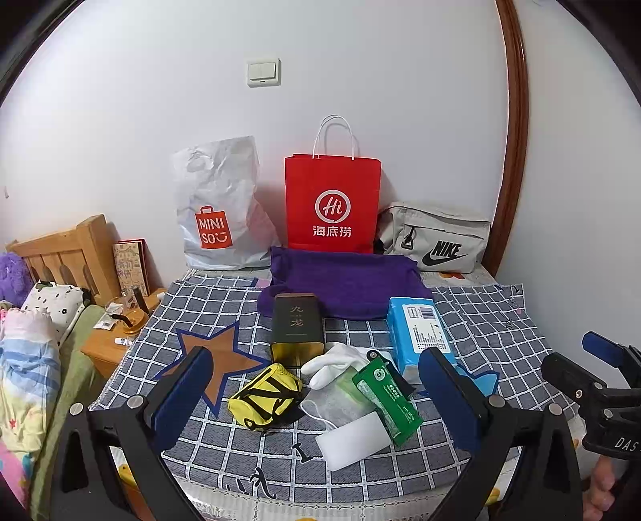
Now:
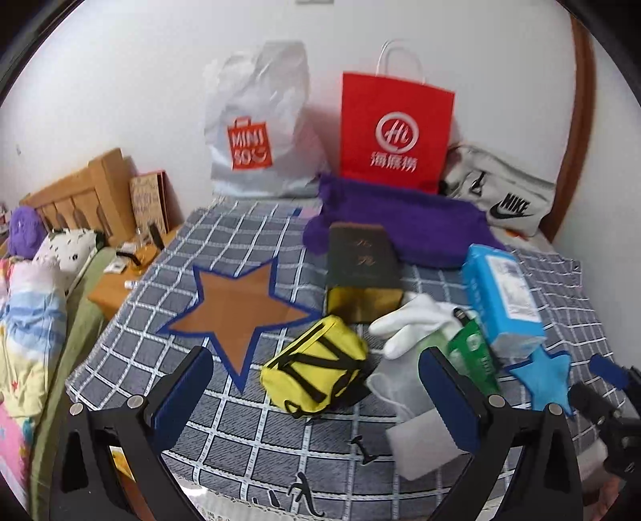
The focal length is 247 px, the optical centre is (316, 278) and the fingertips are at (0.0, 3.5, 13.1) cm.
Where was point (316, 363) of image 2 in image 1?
[265, 395]
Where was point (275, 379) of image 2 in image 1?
[237, 405]
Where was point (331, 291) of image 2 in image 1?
[273, 347]
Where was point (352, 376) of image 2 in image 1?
[289, 402]
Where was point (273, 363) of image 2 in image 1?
[236, 396]
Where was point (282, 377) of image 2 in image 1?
[241, 404]
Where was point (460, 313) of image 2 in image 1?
[373, 353]
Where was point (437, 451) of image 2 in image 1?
[360, 449]
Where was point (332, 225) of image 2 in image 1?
[276, 296]
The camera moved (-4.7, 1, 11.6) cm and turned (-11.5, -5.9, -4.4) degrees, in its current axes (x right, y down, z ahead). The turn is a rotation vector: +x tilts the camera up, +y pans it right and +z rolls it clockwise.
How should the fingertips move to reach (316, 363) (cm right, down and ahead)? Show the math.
Match in image 1: (265, 395)
Lens distortion: too large to triangulate
Depth by eye ≈ 22.7 cm
Right of the camera ≈ 0.0 cm
Down from the camera ≈ 8.1 cm
From the fingertips = (right, down, depth) − fingertips = (0.0, 8.1, 22.7) − (0.0, 3.5, 13.1) = (0.0, 4.6, 9.6) cm
Between the fingers? no
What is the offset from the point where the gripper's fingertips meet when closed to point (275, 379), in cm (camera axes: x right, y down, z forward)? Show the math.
Match in image 1: (237, 405)
Lens distortion: too large to triangulate
Depth by eye ≈ 20.1 cm
Right of the camera ≈ -3.6 cm
Down from the camera ≈ 8.8 cm
From the fingertips = (right, down, depth) − fingertips = (-3.6, 8.8, 20.1) − (0.0, 3.5, 13.1) = (-3.6, 5.3, 7.0) cm
Between the fingers? no
